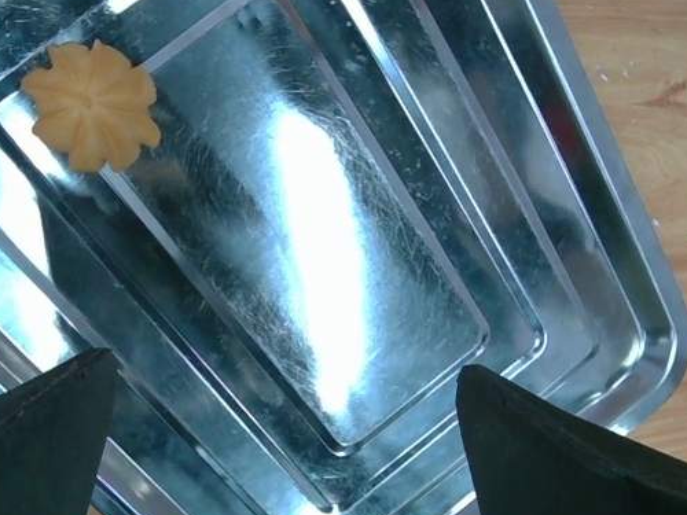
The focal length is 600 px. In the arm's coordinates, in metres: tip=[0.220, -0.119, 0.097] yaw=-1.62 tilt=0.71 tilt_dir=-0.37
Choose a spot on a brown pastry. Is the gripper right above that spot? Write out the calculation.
Brown pastry: at (94, 94)
Where the gripper would land: (230, 300)
Error right in the picture ≈ -0.047 m
Error up in the picture ≈ 0.074 m
Picture right, in the arm's axes = (cos(yaw), sin(yaw)) = (cos(-1.62), sin(-1.62)) = (-0.049, -0.999)
Picture up, in the arm's axes = (-sin(yaw), cos(yaw)) = (0.999, -0.049)
Move = error right × picture right + error up × picture up = -0.047 × (-0.049, -0.999) + 0.074 × (0.999, -0.049) = (0.076, 0.043) m
Goal = tip + move = (0.220, -0.119) + (0.076, 0.043) = (0.296, -0.076) m
Length of the move = √(0.076² + 0.043²) = 0.087 m
Lined up (within 0.02 m)? 0.087 ≥ 0.02, so no
